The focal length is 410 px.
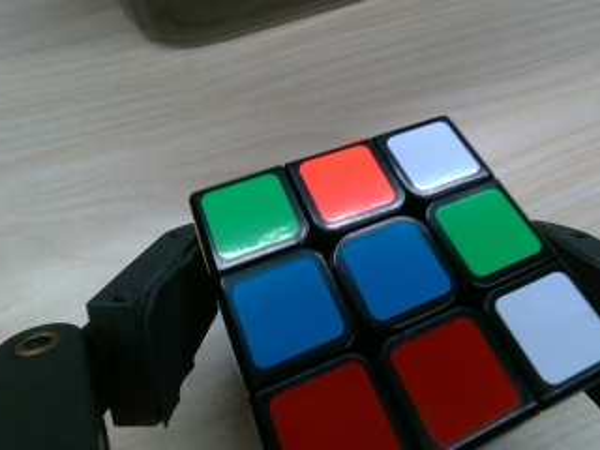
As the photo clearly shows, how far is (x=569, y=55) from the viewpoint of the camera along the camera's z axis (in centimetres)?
17.9

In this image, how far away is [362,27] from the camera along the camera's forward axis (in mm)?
194

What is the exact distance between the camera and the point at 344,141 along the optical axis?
0.157m

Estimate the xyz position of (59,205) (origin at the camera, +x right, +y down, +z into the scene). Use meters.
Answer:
(-0.082, -0.007, 0.148)

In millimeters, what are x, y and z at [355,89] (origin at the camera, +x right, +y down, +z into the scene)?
(24, -58, 172)

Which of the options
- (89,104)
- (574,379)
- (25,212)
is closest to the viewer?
(574,379)

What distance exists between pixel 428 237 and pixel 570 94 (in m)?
0.152

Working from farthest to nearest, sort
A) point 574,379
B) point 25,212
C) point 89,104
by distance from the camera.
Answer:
point 89,104
point 25,212
point 574,379

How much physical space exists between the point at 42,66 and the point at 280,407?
195 mm

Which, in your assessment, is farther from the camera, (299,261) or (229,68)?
(229,68)

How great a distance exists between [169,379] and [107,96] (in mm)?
142

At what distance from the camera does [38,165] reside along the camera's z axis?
0.157 metres

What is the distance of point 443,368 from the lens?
0.054 m

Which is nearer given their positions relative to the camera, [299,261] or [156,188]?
[299,261]

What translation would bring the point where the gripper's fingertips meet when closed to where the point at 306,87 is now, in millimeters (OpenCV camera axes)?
(-17, -66, 62)

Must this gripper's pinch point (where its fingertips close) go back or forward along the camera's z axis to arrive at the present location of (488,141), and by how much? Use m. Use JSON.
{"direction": "forward", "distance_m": 0.042}

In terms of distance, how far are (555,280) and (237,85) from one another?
0.490 feet

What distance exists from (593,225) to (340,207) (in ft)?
0.379

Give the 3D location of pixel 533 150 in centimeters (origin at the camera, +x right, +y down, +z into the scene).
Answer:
(9.1, -2.9, 15.1)

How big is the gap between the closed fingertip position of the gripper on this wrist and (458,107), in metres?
0.089

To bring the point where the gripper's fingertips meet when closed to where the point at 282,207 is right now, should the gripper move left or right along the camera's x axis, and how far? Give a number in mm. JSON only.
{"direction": "left", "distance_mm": 23}

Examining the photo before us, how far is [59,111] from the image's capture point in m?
0.171

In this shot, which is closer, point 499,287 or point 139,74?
point 499,287

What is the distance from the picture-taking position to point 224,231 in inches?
2.63

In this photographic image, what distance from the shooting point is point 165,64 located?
0.184m

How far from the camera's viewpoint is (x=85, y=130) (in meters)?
0.166
